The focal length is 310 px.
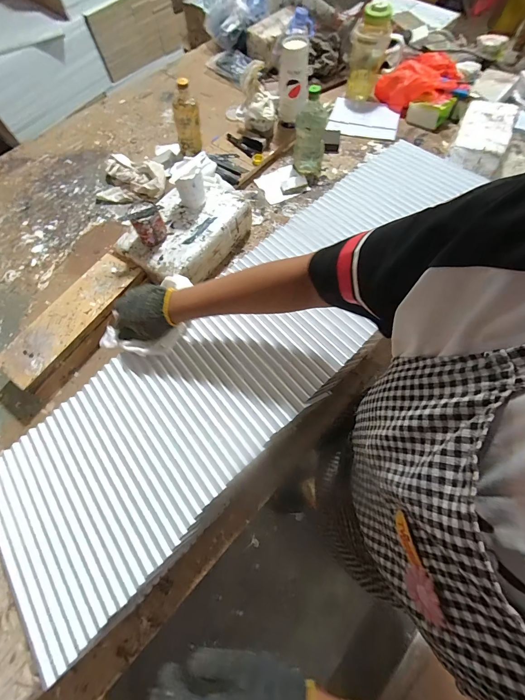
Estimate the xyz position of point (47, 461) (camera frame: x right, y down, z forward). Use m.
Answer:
(-0.350, 0.176, 0.500)

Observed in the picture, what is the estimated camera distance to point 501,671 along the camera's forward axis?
237mm

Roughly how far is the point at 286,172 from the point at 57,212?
66.7 cm

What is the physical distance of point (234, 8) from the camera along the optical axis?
968 millimetres

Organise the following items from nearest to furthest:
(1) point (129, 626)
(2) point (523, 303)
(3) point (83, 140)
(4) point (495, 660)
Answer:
1. (2) point (523, 303)
2. (4) point (495, 660)
3. (1) point (129, 626)
4. (3) point (83, 140)

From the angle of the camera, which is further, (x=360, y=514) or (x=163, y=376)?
(x=163, y=376)

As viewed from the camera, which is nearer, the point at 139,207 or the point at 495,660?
the point at 495,660

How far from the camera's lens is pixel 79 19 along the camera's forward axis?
1303 mm

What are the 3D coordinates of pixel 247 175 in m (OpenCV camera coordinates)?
(-0.048, -0.489, 0.828)

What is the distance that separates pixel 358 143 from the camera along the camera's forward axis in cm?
90.5

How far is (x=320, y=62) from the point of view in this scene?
3.182ft

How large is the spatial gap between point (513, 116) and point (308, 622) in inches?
63.32

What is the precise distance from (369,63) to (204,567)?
142.9cm

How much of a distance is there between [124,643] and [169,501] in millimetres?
226

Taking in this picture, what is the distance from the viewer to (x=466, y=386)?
0.249 metres

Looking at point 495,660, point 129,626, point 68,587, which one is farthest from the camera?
point 129,626

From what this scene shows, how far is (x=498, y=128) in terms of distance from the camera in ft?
2.504

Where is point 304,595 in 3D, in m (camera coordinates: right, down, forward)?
(0.132, 0.842, 1.191)

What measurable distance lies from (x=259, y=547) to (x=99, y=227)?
3.988 feet

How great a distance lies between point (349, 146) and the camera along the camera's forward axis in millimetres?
895

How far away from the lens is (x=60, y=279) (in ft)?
2.437

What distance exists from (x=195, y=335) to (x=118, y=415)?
0.187 metres

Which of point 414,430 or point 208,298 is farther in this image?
point 208,298
